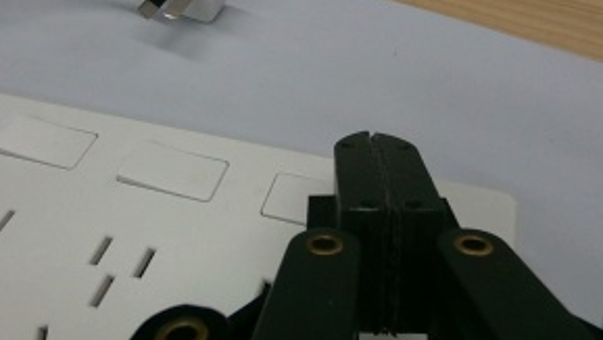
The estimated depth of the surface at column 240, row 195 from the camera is 12.3 centimetres.
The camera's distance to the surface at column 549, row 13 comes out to 22.2 centimetres.
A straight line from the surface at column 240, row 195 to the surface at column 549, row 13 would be 19.6 centimetres long.
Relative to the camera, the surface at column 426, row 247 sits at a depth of 7.4 centimetres.
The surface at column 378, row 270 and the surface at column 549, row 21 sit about 20.3 centimetres from each other.
